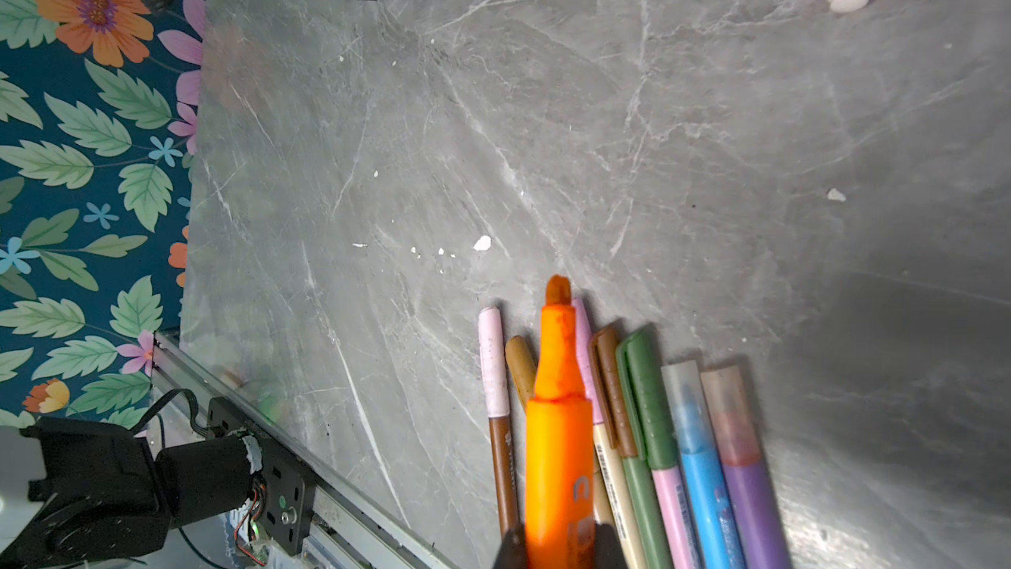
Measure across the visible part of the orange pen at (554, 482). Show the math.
Actual size: about 1.3 cm
Edges: (526, 482), (591, 482)
Size in the image = 591 - 526 = 65 px
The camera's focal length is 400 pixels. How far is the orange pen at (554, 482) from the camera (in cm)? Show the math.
Depth = focal length * actual size / size in the image = 400 * 1.3 / 65 = 8.0 cm
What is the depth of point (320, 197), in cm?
33.9
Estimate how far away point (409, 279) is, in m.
0.280
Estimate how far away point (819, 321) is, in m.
0.156
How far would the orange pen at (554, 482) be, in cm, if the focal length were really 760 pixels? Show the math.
Depth = focal length * actual size / size in the image = 760 * 1.3 / 65 = 15.2 cm
